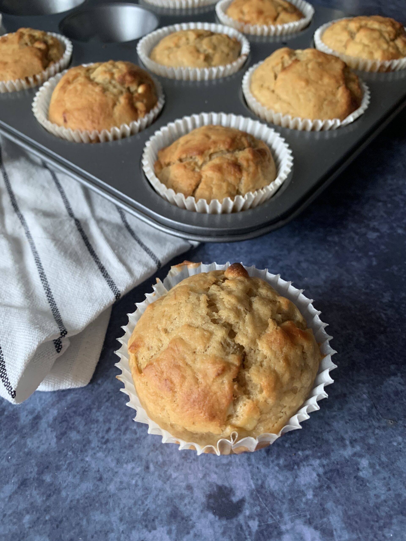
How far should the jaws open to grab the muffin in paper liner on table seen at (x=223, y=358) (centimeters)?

Approximately 7.5 centimeters.

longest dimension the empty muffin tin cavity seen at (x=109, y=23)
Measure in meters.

Estimated 0.065 meters.

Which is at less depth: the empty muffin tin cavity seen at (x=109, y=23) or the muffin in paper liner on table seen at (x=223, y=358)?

The muffin in paper liner on table is nearer.

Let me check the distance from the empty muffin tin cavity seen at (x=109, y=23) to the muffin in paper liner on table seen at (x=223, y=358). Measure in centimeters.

Around 29.9 centimeters, point to point.

